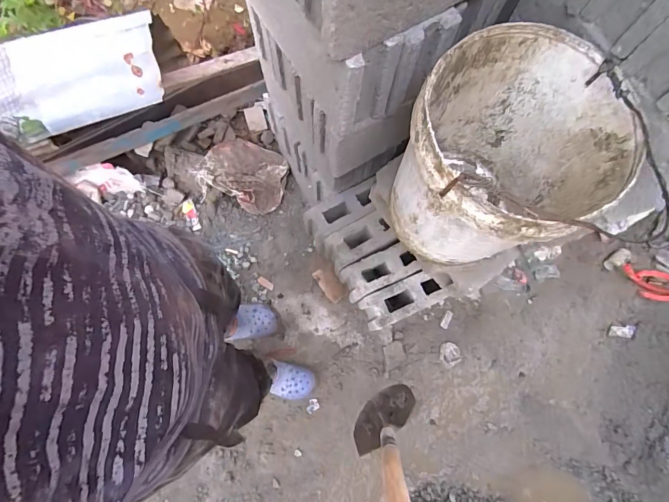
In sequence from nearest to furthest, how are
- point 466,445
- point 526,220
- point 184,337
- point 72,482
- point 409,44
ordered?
point 72,482
point 184,337
point 526,220
point 409,44
point 466,445

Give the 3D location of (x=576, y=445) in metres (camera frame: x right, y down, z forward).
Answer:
(0.811, 0.651, 1.253)

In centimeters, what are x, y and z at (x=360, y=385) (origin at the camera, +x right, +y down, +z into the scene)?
(9.2, 47.2, 131.4)

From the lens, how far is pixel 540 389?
1309 millimetres

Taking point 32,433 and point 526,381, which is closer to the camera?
point 32,433

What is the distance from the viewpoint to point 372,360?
1.33 m

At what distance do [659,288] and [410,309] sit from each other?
1.04 metres

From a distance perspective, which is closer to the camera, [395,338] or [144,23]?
[144,23]

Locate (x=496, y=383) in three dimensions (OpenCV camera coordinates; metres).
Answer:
(0.573, 0.468, 1.324)

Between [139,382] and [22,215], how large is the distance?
14.9cm

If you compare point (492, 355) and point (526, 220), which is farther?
point (492, 355)

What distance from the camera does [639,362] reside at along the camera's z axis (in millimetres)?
1303

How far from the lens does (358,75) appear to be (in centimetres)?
56.1

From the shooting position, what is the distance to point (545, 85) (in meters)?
0.61

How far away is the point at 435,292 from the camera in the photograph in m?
1.02

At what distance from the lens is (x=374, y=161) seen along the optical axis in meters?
1.04

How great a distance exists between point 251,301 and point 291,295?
144 mm

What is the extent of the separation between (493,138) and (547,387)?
988 mm

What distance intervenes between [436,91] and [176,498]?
138.6cm

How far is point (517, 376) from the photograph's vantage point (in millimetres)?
1326

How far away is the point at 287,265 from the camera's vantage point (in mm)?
1395

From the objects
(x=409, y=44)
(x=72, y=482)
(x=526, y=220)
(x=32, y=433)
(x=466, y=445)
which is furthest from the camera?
(x=466, y=445)

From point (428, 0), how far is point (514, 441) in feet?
4.40
